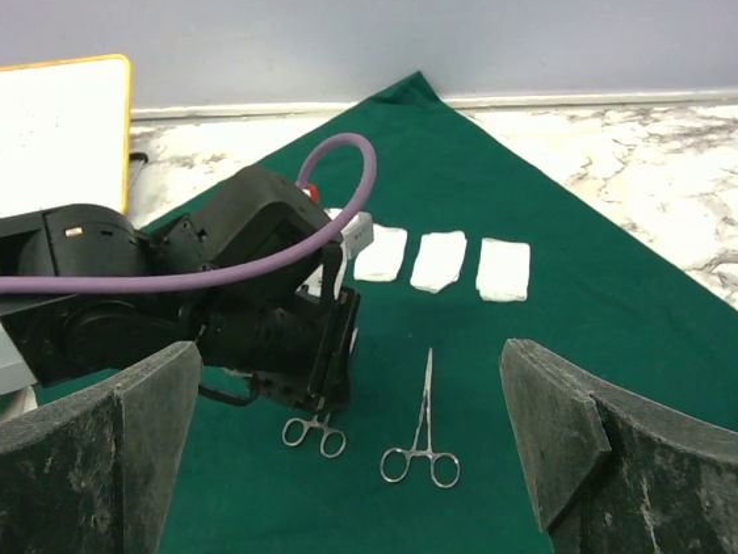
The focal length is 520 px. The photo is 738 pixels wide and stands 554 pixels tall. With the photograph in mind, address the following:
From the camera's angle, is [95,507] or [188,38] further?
[188,38]

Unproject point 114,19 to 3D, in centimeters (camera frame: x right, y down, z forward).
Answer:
(-34.5, -35.0, 70.4)

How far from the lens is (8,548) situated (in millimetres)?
69

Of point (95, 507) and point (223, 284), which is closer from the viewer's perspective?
point (95, 507)

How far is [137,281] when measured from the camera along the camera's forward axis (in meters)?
0.236

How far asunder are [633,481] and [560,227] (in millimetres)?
495

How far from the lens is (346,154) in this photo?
2.176 ft

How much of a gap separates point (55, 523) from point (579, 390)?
0.307 ft

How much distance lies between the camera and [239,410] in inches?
19.27

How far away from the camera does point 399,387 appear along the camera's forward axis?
0.471m

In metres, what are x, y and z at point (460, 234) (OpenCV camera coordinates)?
(0.098, -0.046, 0.556)

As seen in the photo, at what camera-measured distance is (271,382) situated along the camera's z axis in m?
0.389

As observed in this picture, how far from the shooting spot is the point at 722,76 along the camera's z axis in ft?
1.997

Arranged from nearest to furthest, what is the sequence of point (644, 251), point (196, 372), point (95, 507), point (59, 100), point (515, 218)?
point (95, 507) → point (196, 372) → point (644, 251) → point (515, 218) → point (59, 100)

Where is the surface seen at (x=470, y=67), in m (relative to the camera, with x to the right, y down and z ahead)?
(0.131, -0.268, 0.664)

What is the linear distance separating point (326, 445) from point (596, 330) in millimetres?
264

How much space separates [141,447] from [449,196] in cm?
51.9

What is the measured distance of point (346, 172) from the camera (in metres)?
0.646

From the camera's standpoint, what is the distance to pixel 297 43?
26.91 inches

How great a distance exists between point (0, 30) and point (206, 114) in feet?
1.034

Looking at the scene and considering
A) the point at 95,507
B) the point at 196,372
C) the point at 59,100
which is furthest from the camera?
the point at 59,100

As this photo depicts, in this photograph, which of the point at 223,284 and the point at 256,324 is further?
the point at 256,324

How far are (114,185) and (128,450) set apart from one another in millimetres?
621
